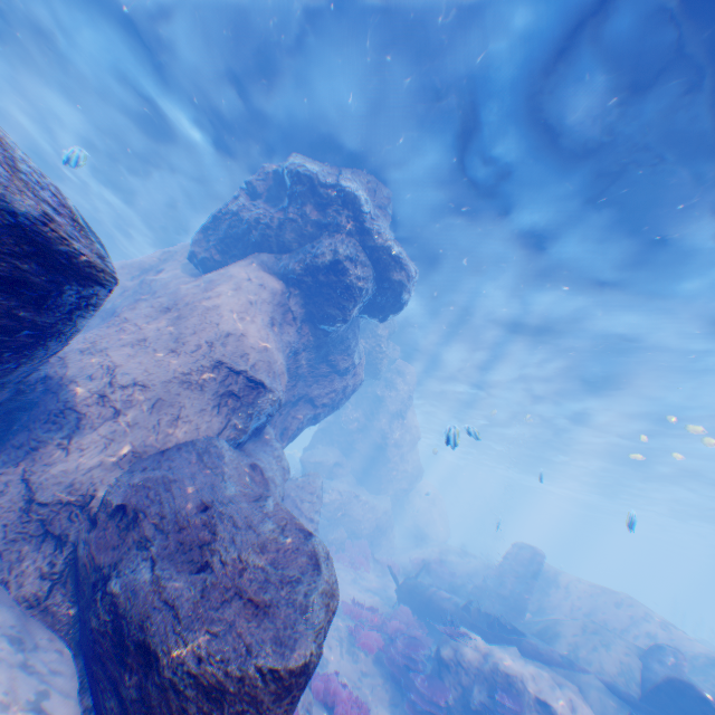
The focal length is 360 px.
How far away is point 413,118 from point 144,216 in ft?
53.7

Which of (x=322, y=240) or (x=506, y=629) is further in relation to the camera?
(x=506, y=629)

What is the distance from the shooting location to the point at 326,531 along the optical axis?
65.5 feet

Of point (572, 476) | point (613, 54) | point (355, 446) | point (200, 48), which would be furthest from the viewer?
point (572, 476)

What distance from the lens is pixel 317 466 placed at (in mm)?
23391

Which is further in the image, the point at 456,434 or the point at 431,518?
the point at 431,518

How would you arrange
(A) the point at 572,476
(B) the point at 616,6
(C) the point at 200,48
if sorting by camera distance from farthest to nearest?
(A) the point at 572,476, (C) the point at 200,48, (B) the point at 616,6

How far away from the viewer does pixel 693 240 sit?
990 centimetres

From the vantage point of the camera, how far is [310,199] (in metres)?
10.0

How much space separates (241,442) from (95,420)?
9.52 feet

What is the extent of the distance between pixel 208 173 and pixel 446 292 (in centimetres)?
1107

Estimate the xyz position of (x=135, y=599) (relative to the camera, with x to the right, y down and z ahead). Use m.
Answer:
(-2.36, 2.57, 3.80)

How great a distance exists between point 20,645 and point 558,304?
16563 millimetres

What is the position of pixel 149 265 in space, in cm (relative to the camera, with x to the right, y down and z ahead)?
(-772, -342, 1325)

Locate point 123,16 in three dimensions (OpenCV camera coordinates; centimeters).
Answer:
(-629, -917, 961)

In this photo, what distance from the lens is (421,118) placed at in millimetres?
9391

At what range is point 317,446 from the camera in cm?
2489

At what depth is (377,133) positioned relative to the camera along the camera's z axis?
33.5 ft

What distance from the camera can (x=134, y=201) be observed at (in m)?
18.3

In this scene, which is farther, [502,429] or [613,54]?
[502,429]

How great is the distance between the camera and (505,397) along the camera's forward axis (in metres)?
25.4

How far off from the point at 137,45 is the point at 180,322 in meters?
8.86

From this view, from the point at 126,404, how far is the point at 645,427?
27.1 meters
